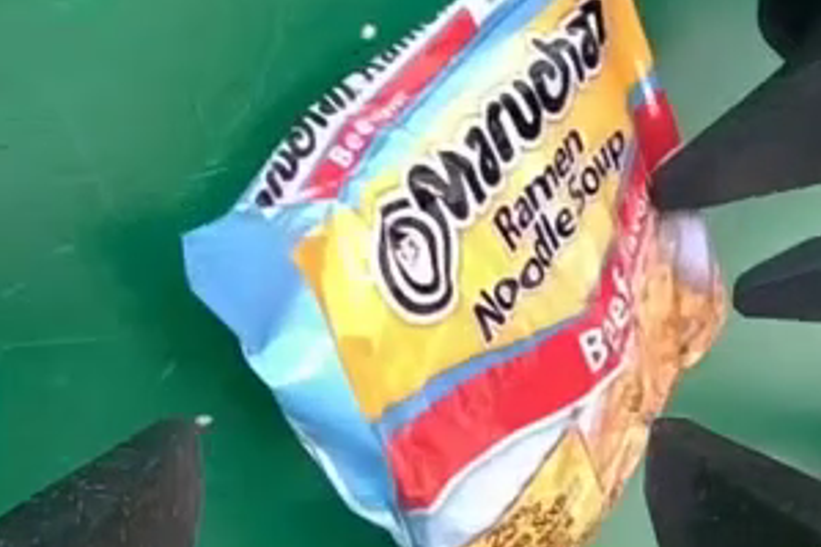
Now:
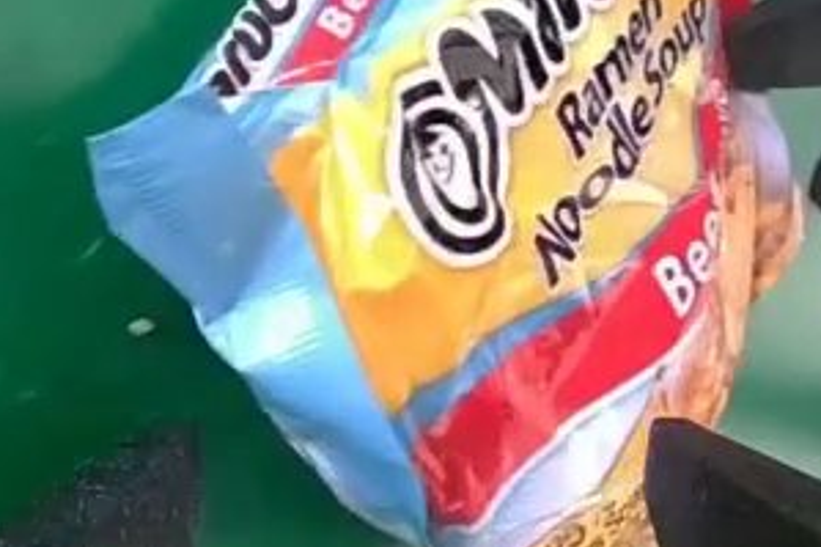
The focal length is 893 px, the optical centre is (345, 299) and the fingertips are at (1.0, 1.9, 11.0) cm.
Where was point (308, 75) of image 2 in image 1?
[321, 193]
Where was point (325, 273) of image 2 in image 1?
[327, 324]
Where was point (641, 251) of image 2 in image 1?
[560, 321]
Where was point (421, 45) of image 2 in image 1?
[396, 174]
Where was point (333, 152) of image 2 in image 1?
[334, 245]
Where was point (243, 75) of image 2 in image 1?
[278, 191]
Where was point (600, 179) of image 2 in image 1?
[535, 268]
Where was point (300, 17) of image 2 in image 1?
[317, 153]
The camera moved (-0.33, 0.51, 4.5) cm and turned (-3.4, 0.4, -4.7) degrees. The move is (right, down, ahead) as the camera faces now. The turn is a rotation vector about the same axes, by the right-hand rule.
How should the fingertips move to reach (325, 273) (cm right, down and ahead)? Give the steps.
In image 1: (327, 324)
Lens distortion: small
Without the rotation = (327, 324) rotated by (3.4, -0.4, 4.7) degrees = (321, 269)
Shift in x = 321 - 325 = -4 px, too small to triangulate
Depth by eye ~ 9.1 cm
Right of the camera = (x - centre x) * depth / focal length = (325 - 345) * 9.1 / 893 = -0.2 cm
Down from the camera = (y - centre y) * depth / focal length = (273 - 299) * 9.1 / 893 = -0.3 cm
Offset = (right, down, depth) - fingertips = (-0.2, -0.3, 9.1) - (1.0, 1.9, 11.0) = (-1.2, -2.2, -1.9) cm
Between the fingers? no
